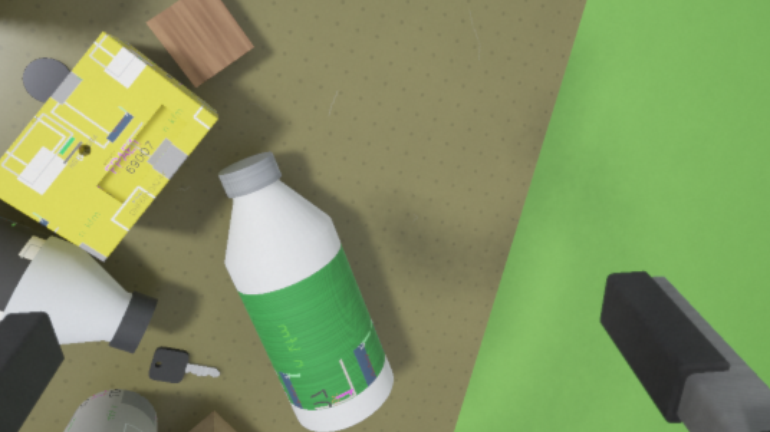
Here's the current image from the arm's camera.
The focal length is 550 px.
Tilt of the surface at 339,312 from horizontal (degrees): 28°
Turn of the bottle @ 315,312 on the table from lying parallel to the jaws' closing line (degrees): 73°
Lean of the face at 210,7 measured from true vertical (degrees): 90°
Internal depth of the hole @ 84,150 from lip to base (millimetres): 9mm
